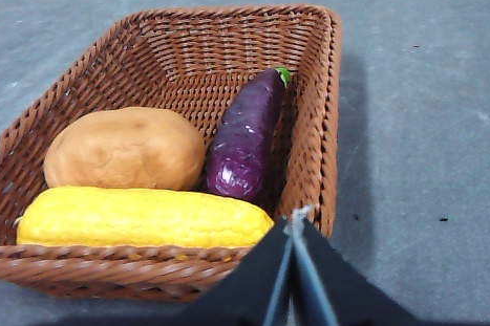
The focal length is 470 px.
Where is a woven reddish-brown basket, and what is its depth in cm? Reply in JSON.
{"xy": [184, 61], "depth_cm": 42.6}
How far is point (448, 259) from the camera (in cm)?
26.2
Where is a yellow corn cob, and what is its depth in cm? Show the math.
Position in the image: (67, 215)
Edges: (22, 216), (269, 217)
Apparent size = sqrt((269 - 22)**2 + (217 - 216)**2) = 247 px
Physical size ~ 12.1 cm
Distance = focal length * physical size / apparent size = 470 * 12.1 / 247 = 23.0 cm
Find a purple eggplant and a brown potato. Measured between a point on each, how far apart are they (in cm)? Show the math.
Purple eggplant: pixel (238, 158), depth ~ 26.3 cm
Brown potato: pixel (128, 147), depth ~ 25.2 cm
Difference across the image ~ 5.8 cm
Depth difference = 26.3 - 25.2 = 1.1 cm
Total distance = sqrt(difference across the image**2 + depth difference**2) = sqrt(5.8**2 + 1.1**2) = 5.9 cm
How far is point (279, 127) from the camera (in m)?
0.356
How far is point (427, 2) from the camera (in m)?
0.562
